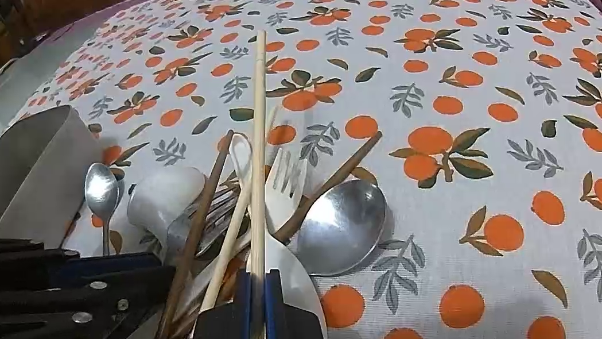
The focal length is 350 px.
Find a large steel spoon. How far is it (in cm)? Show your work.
Pixel: (342, 223)
Edge pixels: (311, 273), (372, 183)
Apparent size = √((372 − 311)² + (273 − 183)²) = 109 px
Real size ≈ 5.0 cm
Depth = focal length × real size / apparent size = 350 × 5.0 / 109 = 16.1 cm
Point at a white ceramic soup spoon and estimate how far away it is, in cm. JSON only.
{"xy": [164, 197], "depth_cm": 19.5}
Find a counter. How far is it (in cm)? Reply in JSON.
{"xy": [517, 180], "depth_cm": 15.4}
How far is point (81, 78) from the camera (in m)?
0.452
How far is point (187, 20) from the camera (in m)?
0.454
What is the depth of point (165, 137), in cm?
27.4
